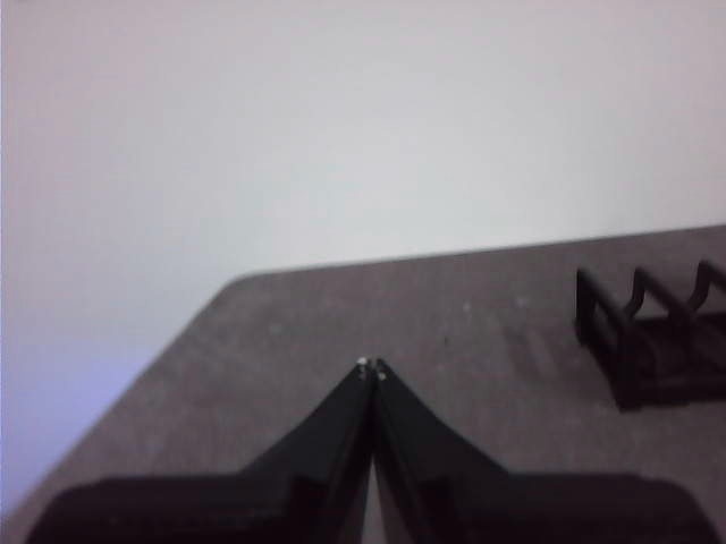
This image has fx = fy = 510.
> Please tell me whether point 145,110 or point 26,339 is farther from the camera.
point 26,339
> Say how far point 50,329 is from point 26,339. No need to be exact.
approx. 5 centimeters
> Using depth, how far is point 483,372 from point 222,24? No need to be exact.
approx. 57 centimeters
